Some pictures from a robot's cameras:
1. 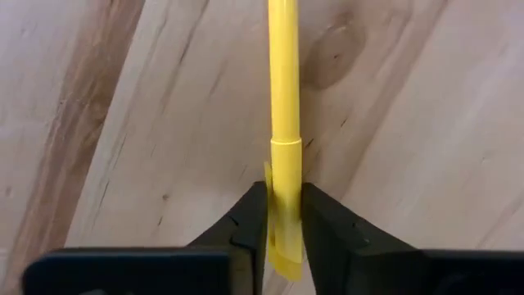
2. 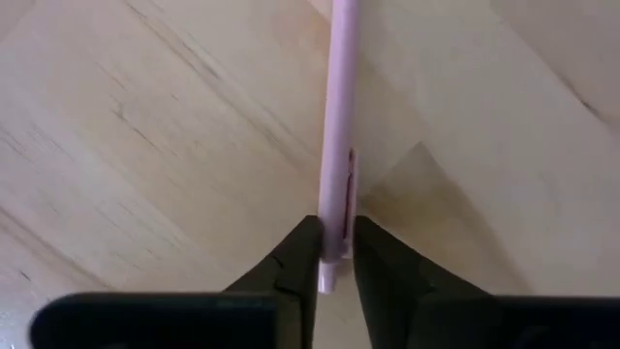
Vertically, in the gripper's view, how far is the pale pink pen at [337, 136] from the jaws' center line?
Up 1.3 inches.
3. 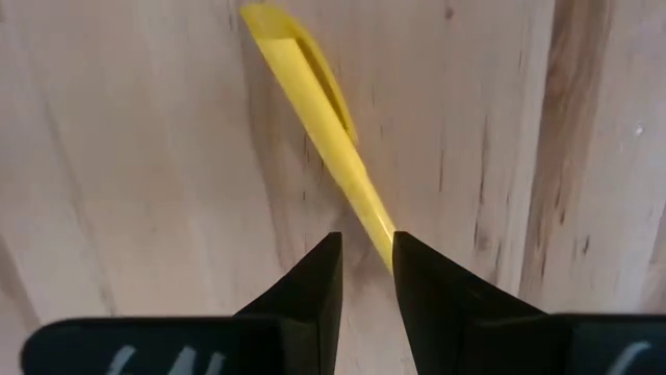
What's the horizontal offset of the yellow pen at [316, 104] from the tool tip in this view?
Left 0.7 inches.
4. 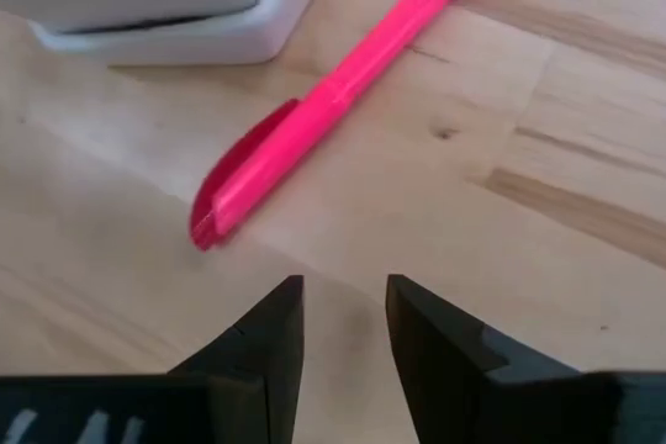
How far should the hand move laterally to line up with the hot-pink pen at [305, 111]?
Left 0.5 inches.
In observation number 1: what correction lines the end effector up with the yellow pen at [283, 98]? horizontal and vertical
Left 0.1 inches / up 1.6 inches.
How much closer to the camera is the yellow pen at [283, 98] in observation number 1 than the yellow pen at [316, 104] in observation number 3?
0.8 inches.
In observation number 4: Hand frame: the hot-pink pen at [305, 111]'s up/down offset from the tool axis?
Up 1.8 inches.
